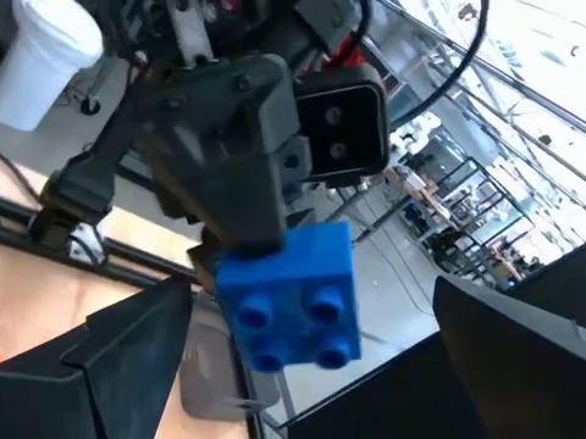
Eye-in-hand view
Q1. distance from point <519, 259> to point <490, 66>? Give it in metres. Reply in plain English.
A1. Measured point to point, point <519, 259> and point <490, 66> are 2.24 metres apart.

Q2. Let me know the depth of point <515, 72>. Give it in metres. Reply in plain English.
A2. In this image, the depth of point <515, 72> is roughly 4.46 metres.

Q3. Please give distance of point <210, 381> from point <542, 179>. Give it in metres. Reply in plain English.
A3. The distance of point <210, 381> from point <542, 179> is about 4.97 metres.

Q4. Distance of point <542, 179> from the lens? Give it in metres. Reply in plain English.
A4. The picture puts point <542, 179> at a depth of 4.56 metres.

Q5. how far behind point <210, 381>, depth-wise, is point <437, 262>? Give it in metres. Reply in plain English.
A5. The distance from the camera to point <437, 262> exceeds that to point <210, 381> by 4.47 metres.

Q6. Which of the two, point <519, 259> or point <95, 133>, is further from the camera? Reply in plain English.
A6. Checking point <519, 259> against point <95, 133>, the farther from the camera turns out to be point <519, 259>.

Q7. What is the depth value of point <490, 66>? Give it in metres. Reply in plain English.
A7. The camera sees point <490, 66> at a depth of 4.55 metres.

